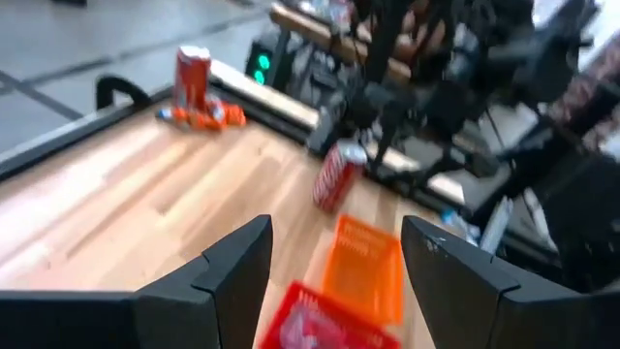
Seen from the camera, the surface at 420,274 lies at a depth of 3.6 inches.
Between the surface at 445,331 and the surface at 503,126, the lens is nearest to the surface at 445,331.
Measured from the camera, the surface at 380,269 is 20.4 inches away.
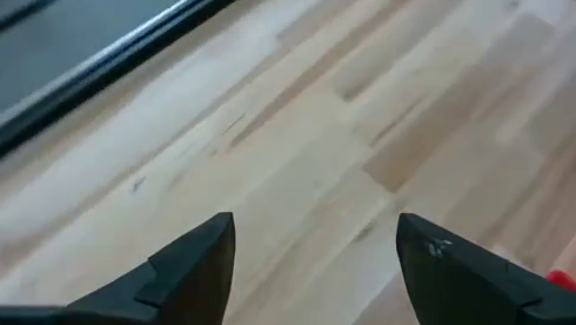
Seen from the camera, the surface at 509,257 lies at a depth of 12.4 inches.
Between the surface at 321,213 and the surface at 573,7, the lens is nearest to the surface at 321,213.
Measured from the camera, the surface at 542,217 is 13.1 inches away.
